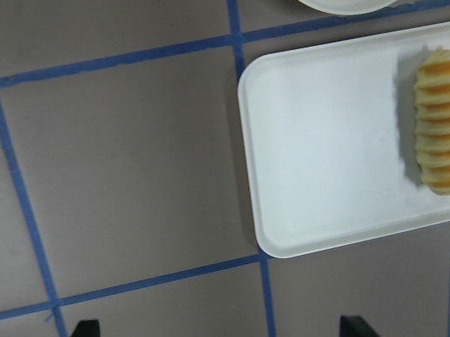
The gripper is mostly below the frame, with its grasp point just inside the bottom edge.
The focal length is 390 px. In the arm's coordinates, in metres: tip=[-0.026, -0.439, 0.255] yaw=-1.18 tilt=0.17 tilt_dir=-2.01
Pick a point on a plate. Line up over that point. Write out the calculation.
Plate: at (326, 108)
Going straight down, the gripper lands at: (172, 187)
Error right in the picture ≈ 0.166 m
Error up in the picture ≈ 0.079 m
Picture right, in the arm's axes = (cos(yaw), sin(yaw)) = (cos(-1.18), sin(-1.18)) = (0.381, -0.925)
Picture up, in the arm's axes = (-sin(yaw), cos(yaw)) = (0.925, 0.381)
Move = error right * picture right + error up * picture up = 0.166 * (0.381, -0.925) + 0.079 * (0.925, 0.381) = (0.136, -0.123) m
Target = tip + move = (-0.026, -0.439) + (0.136, -0.123) = (0.110, -0.562) m
Length of the move = sqrt(0.136^2 + (-0.123)^2) = 0.183 m
Lined up already (within 0.02 m)? 0.183 >= 0.02, so no
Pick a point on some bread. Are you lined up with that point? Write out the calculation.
Bread: at (436, 87)
Going straight down, the gripper lands at: (172, 187)
Error right in the picture ≈ 0.264 m
Error up in the picture ≈ 0.099 m
Picture right, in the arm's axes = (cos(yaw), sin(yaw)) = (cos(-1.18), sin(-1.18)) = (0.381, -0.925)
Picture up, in the arm's axes = (-sin(yaw), cos(yaw)) = (0.925, 0.381)
Move = error right * picture right + error up * picture up = 0.264 * (0.381, -0.925) + 0.099 * (0.925, 0.381) = (0.192, -0.206) m
Target = tip + move = (-0.026, -0.439) + (0.192, -0.206) = (0.166, -0.645) m
Length of the move = sqrt(0.192^2 + (-0.206)^2) = 0.282 m
Lined up (within 0.02 m)? 0.282 >= 0.02, so no
